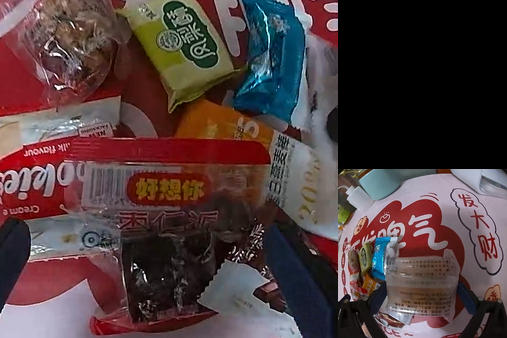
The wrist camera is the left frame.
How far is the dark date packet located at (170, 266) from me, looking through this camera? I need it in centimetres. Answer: 12.3
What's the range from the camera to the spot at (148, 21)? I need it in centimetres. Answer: 15.2
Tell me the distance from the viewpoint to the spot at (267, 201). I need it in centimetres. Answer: 13.3
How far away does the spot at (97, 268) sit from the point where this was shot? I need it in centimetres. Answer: 14.3
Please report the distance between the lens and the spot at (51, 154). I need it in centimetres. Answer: 13.3
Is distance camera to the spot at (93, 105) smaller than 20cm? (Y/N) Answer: Y.
